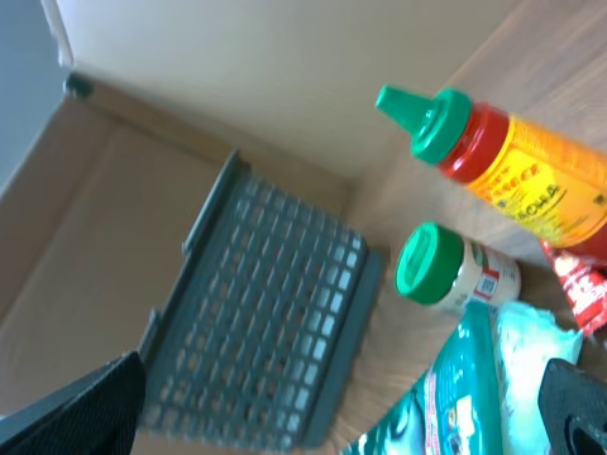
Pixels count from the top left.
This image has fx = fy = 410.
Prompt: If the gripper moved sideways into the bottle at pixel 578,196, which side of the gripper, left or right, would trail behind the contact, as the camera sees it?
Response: left

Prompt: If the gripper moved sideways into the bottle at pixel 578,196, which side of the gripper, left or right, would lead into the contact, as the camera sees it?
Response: right

